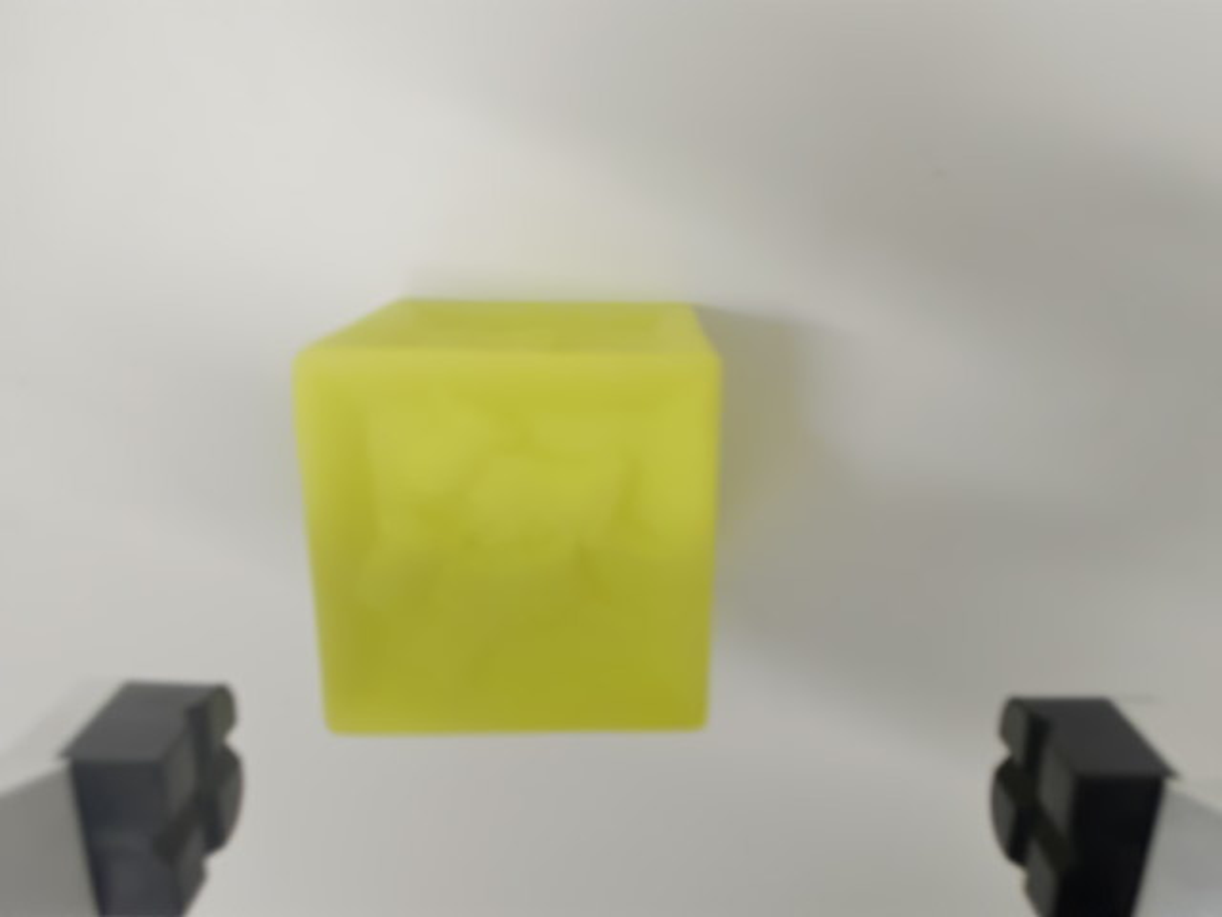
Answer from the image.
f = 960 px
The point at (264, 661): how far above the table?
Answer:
0 mm
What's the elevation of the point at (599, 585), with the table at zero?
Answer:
51 mm
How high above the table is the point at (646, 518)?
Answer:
50 mm
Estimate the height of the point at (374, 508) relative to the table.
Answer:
51 mm
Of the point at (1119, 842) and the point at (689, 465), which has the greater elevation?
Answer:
The point at (1119, 842)
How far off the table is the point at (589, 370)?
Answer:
51 mm
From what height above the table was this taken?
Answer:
172 mm
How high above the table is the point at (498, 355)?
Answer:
50 mm
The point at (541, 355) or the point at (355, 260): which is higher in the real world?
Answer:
The point at (541, 355)
